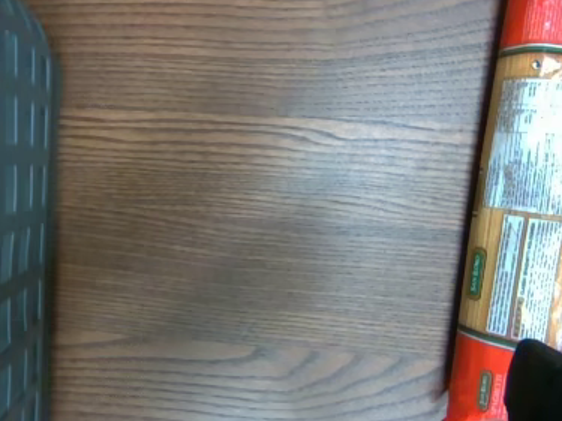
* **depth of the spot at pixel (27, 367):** 311mm
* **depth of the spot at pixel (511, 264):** 313mm
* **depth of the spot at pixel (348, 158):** 343mm
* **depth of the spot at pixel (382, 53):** 337mm
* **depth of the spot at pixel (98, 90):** 341mm
